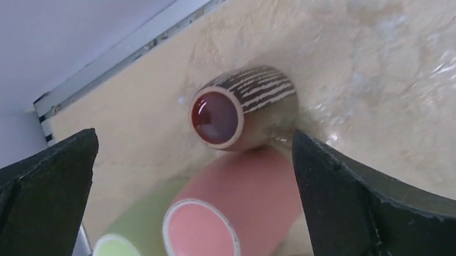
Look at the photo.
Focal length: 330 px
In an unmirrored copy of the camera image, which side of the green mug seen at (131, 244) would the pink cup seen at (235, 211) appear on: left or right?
Right.
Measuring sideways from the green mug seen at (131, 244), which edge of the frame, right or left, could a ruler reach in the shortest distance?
Left.
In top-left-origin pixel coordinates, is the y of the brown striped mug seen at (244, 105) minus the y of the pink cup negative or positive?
Negative.
